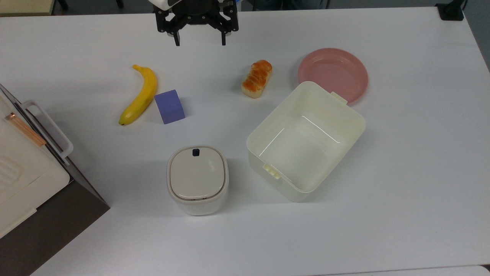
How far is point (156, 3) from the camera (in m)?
0.493
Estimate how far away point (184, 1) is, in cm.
54.5
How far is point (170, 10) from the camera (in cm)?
60.4
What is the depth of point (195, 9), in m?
0.562
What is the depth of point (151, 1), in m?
0.496
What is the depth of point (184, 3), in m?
0.550
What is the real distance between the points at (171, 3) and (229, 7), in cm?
13.0
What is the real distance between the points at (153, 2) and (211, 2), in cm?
11.0
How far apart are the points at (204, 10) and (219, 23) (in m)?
0.069
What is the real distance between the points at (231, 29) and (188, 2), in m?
0.120
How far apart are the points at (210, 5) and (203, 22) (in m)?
0.060
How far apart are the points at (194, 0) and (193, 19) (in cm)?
7.7
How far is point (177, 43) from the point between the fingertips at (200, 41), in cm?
4.8
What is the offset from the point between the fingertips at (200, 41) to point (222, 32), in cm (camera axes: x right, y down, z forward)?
4.7, -0.6, -4.4
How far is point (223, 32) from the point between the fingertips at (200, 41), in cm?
6.5
